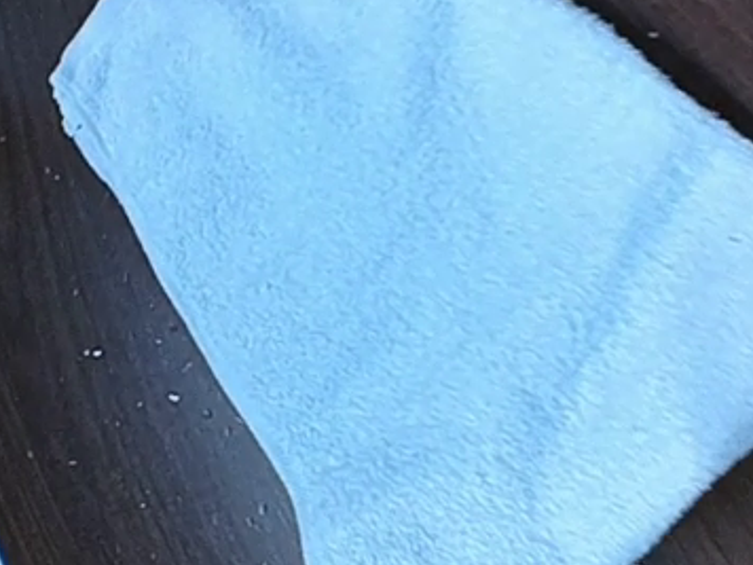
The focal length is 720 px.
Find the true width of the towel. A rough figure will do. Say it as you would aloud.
Seven inches
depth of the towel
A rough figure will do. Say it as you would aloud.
Eight inches
